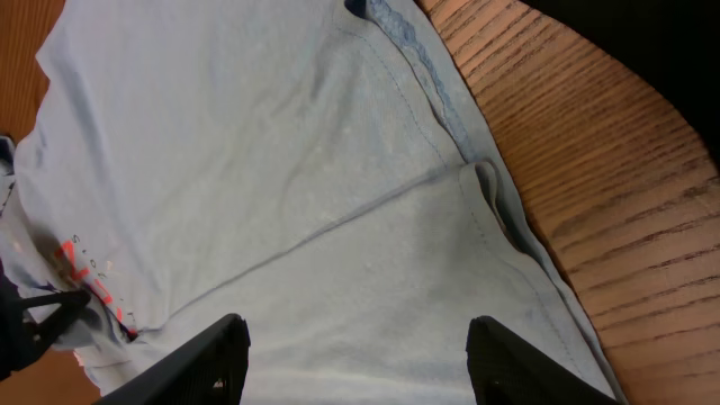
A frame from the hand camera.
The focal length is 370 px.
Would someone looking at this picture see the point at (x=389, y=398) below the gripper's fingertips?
yes
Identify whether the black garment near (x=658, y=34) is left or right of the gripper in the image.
right
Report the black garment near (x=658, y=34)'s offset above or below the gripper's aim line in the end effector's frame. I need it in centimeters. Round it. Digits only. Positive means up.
7
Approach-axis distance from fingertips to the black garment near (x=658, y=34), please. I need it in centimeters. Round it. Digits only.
5
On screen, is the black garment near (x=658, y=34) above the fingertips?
yes
